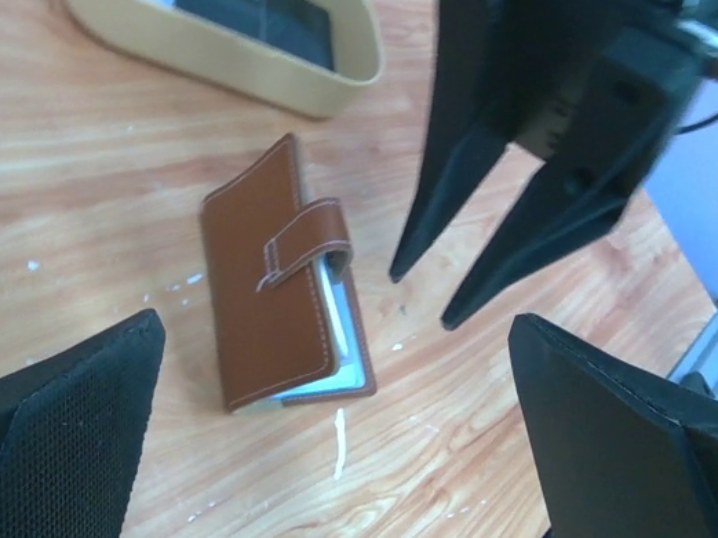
Tell me the actual length of the card holder located at (279, 248). [m] Digits only. -> 0.117
From this vantage point, how far off is the adjacent oval tan dish in m? Digits only. -> 0.295
